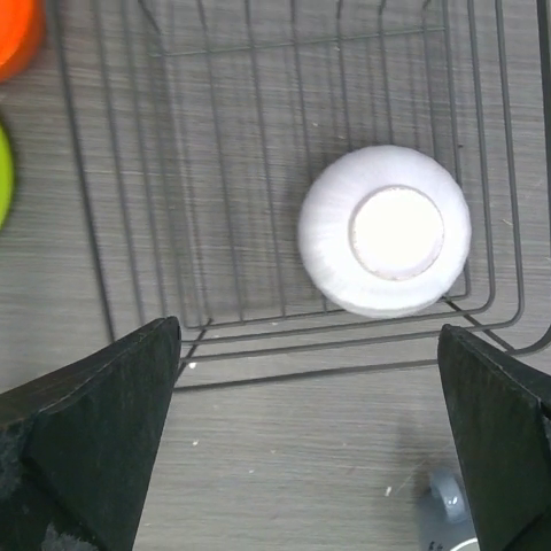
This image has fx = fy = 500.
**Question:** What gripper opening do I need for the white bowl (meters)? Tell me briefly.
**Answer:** I'd put it at 0.107 meters.

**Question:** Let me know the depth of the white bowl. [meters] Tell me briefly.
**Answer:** The white bowl sits about 0.287 meters away.

